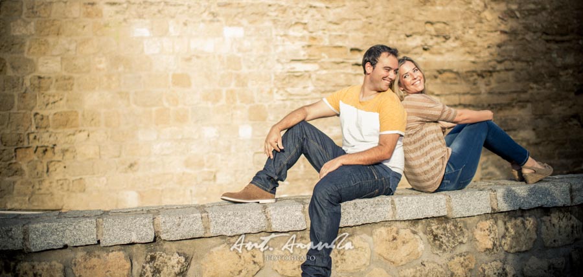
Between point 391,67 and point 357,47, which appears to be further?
point 357,47

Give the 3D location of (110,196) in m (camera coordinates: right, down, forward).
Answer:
(-2.31, 0.74, 6.15)

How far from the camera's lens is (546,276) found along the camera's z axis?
11.1ft

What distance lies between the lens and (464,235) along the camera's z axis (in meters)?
3.22

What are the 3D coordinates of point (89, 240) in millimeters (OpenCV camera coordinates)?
(-1129, 571, 2699)

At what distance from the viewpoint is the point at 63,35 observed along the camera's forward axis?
6.08 m

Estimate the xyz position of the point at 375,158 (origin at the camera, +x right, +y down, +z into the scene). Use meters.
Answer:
(0.52, 0.12, 2.98)

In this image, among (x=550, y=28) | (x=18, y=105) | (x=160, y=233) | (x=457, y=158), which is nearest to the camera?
(x=160, y=233)

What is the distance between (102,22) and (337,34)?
3.10m

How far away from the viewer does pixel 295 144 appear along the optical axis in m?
3.22

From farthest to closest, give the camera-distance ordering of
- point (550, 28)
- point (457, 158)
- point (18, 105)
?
point (550, 28), point (18, 105), point (457, 158)

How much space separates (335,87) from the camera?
6672 mm

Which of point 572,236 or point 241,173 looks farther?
point 241,173

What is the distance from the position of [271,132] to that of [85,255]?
52.7 inches

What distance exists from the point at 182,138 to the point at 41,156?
1733mm

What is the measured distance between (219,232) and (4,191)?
440 cm

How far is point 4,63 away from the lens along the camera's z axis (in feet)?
19.6

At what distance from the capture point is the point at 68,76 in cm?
607

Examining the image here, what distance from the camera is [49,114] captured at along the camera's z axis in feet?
19.8

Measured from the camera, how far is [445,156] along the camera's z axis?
329cm

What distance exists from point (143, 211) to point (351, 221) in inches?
50.9

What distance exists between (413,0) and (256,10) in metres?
2.28

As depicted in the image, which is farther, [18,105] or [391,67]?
[18,105]
